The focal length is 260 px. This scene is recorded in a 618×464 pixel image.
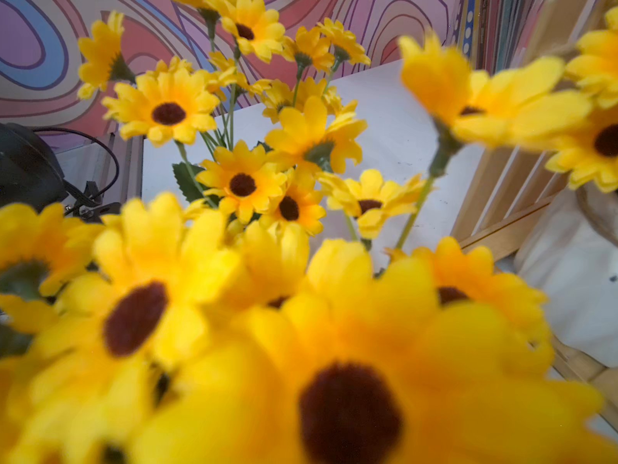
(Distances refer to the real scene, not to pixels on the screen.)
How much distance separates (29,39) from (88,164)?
156 millimetres

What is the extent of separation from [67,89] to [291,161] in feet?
1.55

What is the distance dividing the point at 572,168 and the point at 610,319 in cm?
8.3

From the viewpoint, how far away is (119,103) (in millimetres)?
107

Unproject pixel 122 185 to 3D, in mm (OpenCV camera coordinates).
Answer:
(-245, -57, 349)

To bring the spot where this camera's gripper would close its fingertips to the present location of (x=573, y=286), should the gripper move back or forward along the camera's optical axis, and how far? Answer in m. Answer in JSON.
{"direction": "forward", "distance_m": 0.033}

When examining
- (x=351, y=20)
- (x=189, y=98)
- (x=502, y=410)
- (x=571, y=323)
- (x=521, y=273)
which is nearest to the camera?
(x=502, y=410)

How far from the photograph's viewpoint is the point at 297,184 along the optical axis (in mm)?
135

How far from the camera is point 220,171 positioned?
0.442 feet

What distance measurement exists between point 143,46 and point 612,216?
53.7cm

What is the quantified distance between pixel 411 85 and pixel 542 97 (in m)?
0.04

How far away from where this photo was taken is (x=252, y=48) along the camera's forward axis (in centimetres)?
12.9

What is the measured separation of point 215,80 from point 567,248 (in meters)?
0.19

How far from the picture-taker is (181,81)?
0.12 metres

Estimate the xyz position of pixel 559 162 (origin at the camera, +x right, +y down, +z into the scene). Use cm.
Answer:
(9.1, -2.3, 9.1)

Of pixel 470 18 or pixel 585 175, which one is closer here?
pixel 585 175

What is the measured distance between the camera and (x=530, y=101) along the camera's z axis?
69 mm

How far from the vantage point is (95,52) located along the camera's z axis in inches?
4.62

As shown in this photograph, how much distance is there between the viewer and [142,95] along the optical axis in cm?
11.3

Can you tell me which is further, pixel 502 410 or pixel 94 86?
pixel 94 86

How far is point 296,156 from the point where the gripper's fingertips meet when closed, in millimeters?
92

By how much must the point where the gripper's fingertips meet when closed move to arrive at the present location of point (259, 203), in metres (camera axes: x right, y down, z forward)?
(-0.027, -0.063, 0.031)

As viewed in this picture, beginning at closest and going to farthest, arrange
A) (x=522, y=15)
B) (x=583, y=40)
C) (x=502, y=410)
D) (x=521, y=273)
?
(x=502, y=410)
(x=583, y=40)
(x=521, y=273)
(x=522, y=15)

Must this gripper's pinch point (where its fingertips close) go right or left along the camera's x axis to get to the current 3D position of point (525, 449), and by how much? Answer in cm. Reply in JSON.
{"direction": "right", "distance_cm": 2.9}

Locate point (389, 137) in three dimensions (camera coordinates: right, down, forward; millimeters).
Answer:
(109, -118, 345)

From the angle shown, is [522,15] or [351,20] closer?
[522,15]

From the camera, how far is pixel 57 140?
1.405 feet
